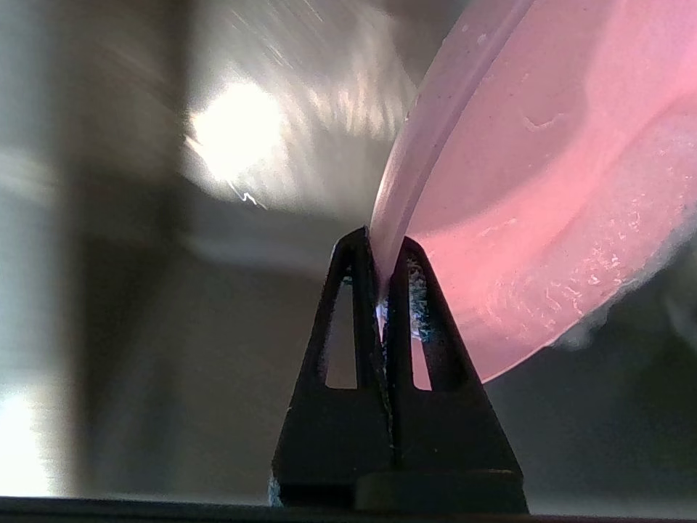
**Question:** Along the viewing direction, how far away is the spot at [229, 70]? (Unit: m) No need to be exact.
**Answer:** 0.31 meters

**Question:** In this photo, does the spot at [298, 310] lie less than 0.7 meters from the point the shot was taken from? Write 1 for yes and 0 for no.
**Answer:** 1

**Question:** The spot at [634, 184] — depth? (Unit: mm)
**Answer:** 196 millimeters

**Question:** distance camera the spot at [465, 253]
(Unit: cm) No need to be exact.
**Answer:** 16 centimeters

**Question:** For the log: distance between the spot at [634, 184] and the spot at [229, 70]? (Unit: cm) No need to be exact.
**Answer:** 25 centimeters

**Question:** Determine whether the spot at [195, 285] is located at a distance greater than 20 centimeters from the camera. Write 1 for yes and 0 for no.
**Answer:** 1

